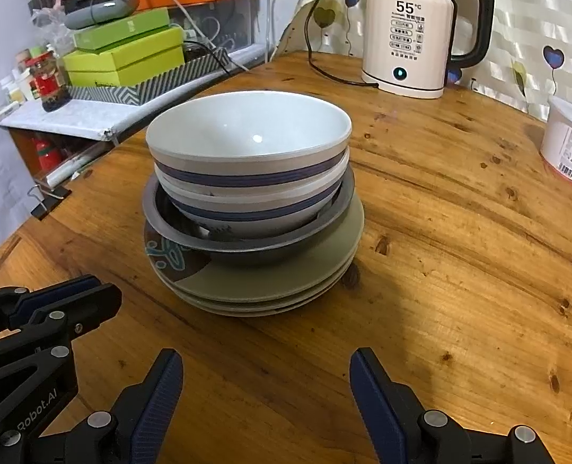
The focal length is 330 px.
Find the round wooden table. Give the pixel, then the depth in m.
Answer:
(476, 280), 0.213 m

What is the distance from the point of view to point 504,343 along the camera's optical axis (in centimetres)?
17.6

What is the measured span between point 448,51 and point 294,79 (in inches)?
10.27

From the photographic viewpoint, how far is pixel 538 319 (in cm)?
18.6

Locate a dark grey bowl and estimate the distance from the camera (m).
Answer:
[248, 243], 0.154 m

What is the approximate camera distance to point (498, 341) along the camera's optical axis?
177mm

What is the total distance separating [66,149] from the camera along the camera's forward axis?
850 mm

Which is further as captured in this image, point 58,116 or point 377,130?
point 58,116

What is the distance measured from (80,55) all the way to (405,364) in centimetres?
70.0

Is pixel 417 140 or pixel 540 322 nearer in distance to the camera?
pixel 540 322

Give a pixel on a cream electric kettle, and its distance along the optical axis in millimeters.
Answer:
(410, 36), 391 millimeters

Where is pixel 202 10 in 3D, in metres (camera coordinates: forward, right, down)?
(0.548, -0.161, -0.468)

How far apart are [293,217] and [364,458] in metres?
0.13

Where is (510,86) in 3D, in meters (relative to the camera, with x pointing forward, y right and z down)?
(0.473, 0.433, -0.294)

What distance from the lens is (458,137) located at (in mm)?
368

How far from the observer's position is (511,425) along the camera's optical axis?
13.6cm

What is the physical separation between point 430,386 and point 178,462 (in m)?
0.15

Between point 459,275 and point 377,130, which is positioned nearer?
point 459,275

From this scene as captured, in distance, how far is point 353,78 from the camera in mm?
510

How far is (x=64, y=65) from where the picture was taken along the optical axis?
537 millimetres
